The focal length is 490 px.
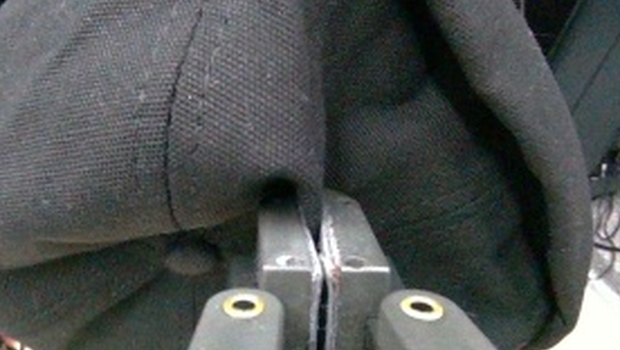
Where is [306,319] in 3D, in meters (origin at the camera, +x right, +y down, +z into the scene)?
(-0.001, 0.023, 0.078)

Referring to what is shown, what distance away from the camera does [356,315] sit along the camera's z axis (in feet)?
0.259

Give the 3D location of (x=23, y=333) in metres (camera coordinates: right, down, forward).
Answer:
(-0.089, 0.049, 0.141)

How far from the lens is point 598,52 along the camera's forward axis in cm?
129.1

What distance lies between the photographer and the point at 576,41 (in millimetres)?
1331

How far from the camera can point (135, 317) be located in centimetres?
15.2

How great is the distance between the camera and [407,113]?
127 millimetres

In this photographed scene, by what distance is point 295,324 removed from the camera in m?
0.078

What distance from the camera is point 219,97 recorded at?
8.6 centimetres

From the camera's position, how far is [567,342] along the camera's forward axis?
455 millimetres

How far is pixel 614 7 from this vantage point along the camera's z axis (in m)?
1.231

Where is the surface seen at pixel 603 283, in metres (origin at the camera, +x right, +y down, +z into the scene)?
(0.745, 0.281, 1.327)
